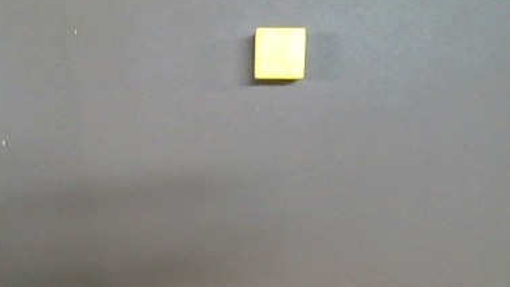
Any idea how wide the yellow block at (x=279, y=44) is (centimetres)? 5.1
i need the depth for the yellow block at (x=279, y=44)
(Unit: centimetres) 53.6
